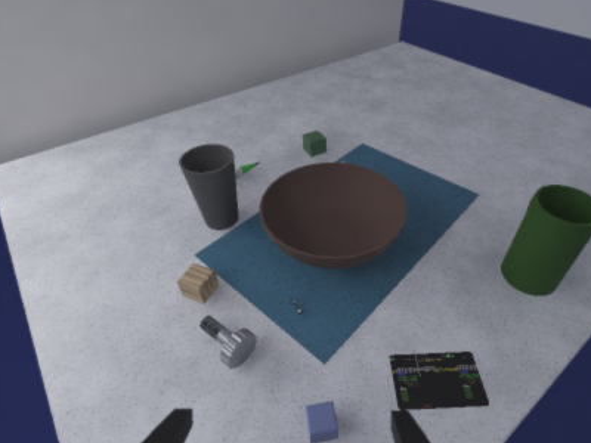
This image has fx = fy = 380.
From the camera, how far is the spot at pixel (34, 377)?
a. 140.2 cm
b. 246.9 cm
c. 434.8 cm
a

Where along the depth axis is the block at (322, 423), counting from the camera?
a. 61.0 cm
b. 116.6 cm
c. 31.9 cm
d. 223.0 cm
c

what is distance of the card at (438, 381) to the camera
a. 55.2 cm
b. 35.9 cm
b

